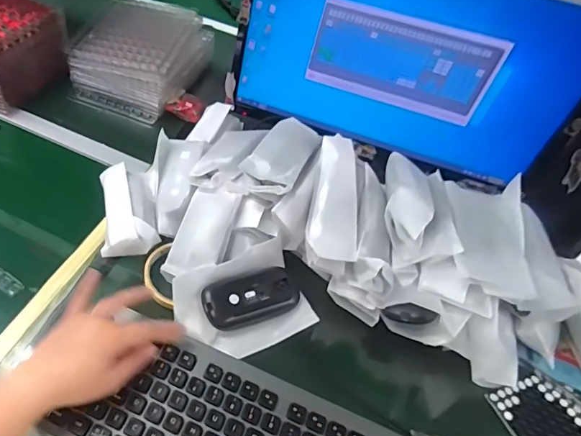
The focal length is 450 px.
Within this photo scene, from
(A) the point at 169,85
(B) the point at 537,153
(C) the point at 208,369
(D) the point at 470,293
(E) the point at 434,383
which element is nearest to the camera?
(C) the point at 208,369

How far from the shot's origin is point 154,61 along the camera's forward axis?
841 millimetres

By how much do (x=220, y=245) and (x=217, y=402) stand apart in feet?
0.561

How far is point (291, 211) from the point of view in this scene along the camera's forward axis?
51.2 cm

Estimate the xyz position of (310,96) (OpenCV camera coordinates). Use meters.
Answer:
(0.026, -0.205, 0.778)

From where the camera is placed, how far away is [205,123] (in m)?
0.640

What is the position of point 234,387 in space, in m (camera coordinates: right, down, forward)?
(-0.056, 0.162, 0.421)

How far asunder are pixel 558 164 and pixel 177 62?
25.64 inches

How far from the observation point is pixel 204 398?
0.408 m

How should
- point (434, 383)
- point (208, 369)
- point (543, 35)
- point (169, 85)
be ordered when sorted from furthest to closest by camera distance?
point (169, 85)
point (543, 35)
point (434, 383)
point (208, 369)

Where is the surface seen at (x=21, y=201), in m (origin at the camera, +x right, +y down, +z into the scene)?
(-1.075, -0.066, 1.632)

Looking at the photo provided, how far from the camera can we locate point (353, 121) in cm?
79.6

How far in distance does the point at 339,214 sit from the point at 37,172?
156.9cm

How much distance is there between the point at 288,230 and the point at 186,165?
0.157 metres

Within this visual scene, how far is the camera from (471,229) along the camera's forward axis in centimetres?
50.1

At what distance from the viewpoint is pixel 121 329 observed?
0.380 metres

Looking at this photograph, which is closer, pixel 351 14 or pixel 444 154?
pixel 351 14

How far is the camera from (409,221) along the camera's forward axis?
0.476 meters

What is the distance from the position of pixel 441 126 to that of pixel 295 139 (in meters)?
0.319

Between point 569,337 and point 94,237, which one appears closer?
point 94,237

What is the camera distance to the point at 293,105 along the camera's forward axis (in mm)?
791

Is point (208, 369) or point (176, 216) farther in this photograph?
point (176, 216)

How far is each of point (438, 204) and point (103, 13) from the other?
33.30 inches
